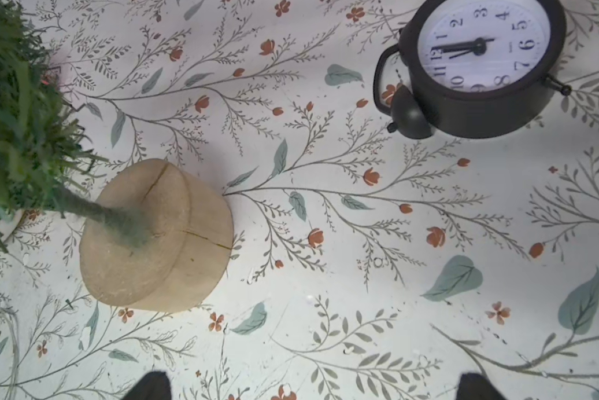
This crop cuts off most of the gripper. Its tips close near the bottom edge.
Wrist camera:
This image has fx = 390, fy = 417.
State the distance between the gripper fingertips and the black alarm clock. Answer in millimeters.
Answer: 207 mm.
